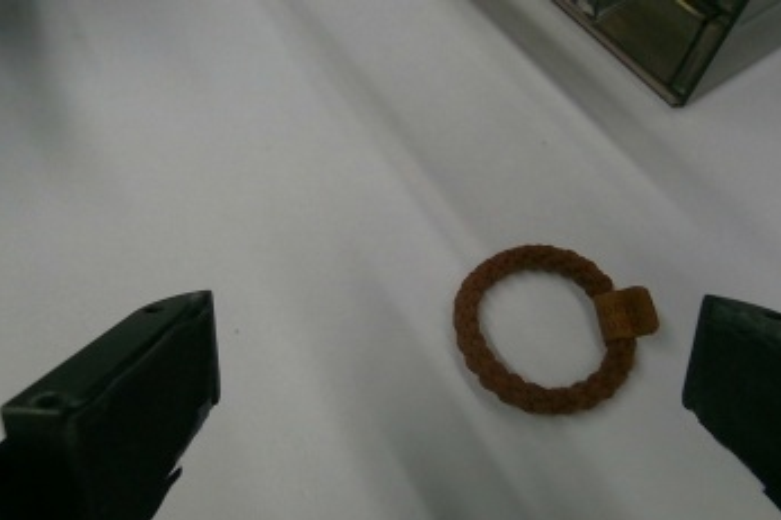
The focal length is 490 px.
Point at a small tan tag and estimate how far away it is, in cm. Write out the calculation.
Location: (626, 316)
Endpoints: (600, 320), (652, 307)
Apparent size = √((652 − 600)² + (320 − 307)²) = 54 px
Actual size ≈ 1.5 cm
Distance from the camera = focal length × actual size / apparent size = 490 × 1.5 / 54 = 13.6 cm
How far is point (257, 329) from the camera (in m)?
0.163
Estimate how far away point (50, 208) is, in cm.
19.4
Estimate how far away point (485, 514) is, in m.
0.133
